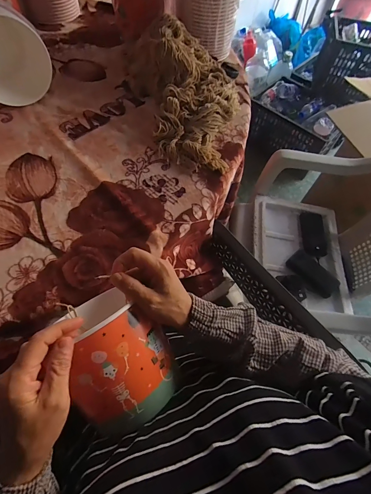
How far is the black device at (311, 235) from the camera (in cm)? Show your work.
Edge pixels: (310, 212), (317, 259)
Actual size ≈ 16.1 cm
Size in the image = √((317 - 310)² + (259 - 212)²) = 48 px
Focal length ≈ 260 px
Depth = focal length × actual size / size in the image = 260 × 16.1 / 48 = 87.2 cm
